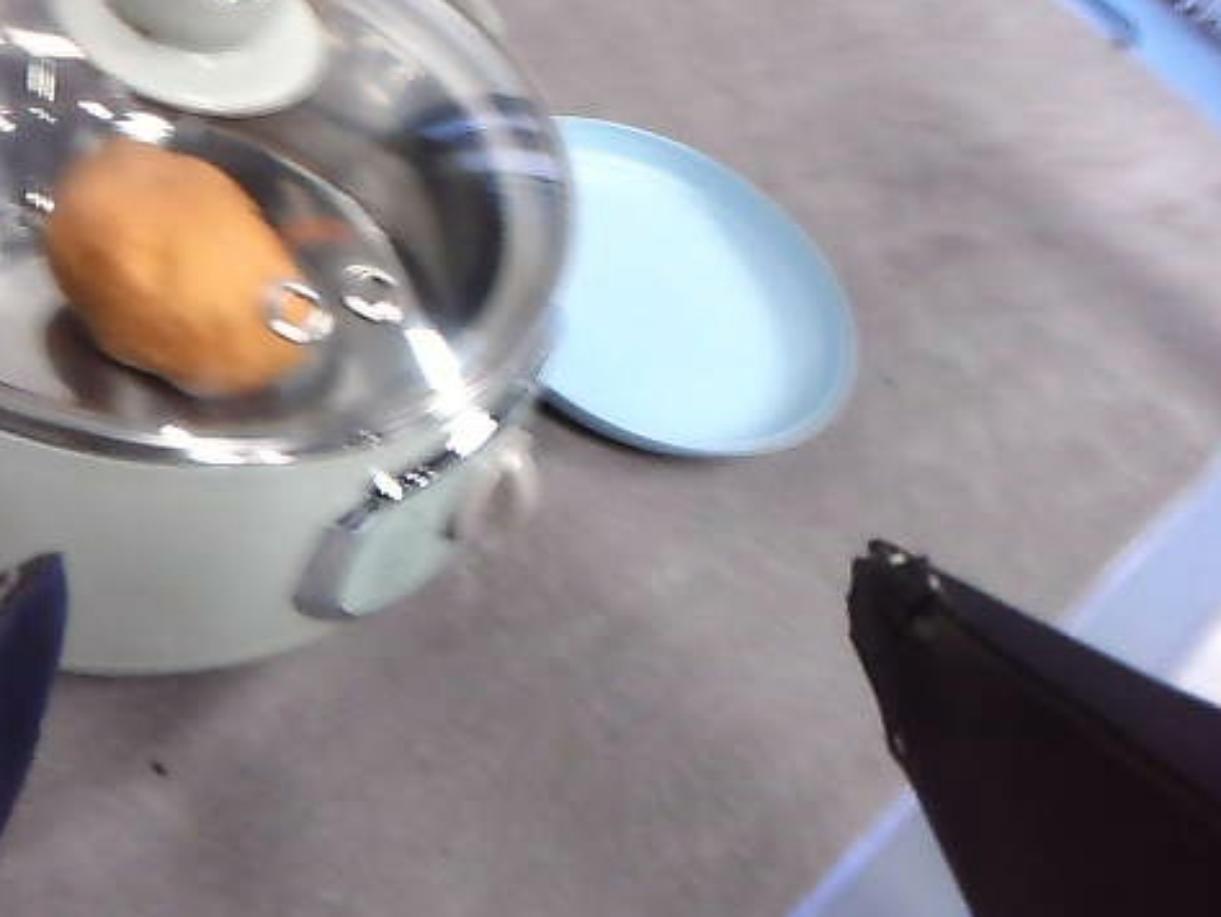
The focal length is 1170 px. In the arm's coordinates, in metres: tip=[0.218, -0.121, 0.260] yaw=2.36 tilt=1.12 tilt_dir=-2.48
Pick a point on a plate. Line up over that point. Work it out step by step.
Plate: pixel (707, 341)
Where the gripper would land: below the image
Gap right in the image ≈ 0.183 m
Gap up in the image ≈ 0.303 m
Image right, in the arm's axes = (cos(yaw), sin(yaw)) = (cos(2.36), sin(2.36)) = (-0.710, 0.704)
Image up, in the arm's axes = (-sin(yaw), cos(yaw)) = (-0.704, -0.710)
Move = gap right × image right + gap up × image up = 0.183 × (-0.710, 0.704) + 0.303 × (-0.704, -0.710) = (-0.343, -0.086) m
New position = tip + move = (0.218, -0.121) + (-0.343, -0.086) = (-0.125, -0.207) m
Length of the move = √((-0.343)² + (-0.086)²) = 0.354 m
Lined up before the move (within 0.02 m)? 0.354 ≥ 0.02, so no
